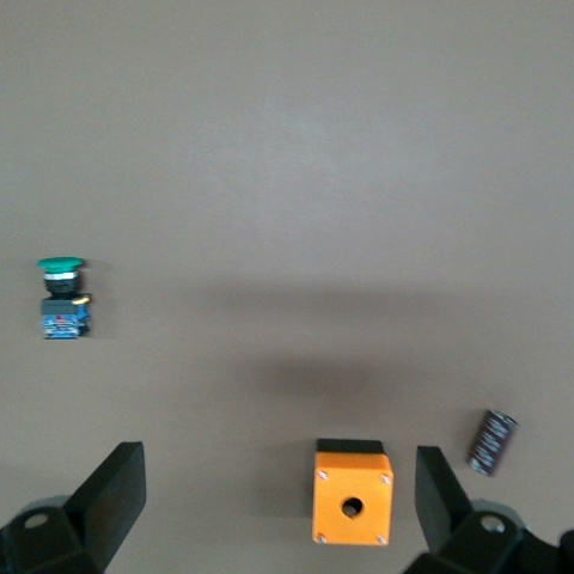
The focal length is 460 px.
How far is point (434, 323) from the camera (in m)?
0.475
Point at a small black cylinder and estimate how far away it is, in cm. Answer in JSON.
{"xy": [490, 441], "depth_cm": 47.1}
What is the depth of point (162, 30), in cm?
43.2
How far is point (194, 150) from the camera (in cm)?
44.9
